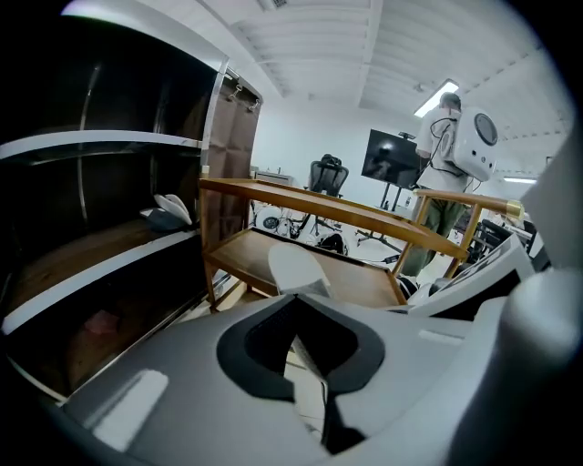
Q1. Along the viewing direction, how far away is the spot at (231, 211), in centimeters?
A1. The depth is 62.9 cm.

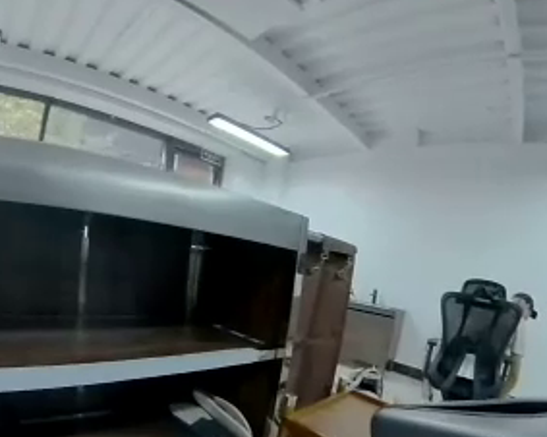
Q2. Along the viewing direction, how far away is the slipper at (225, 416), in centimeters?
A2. The depth is 62.2 cm.

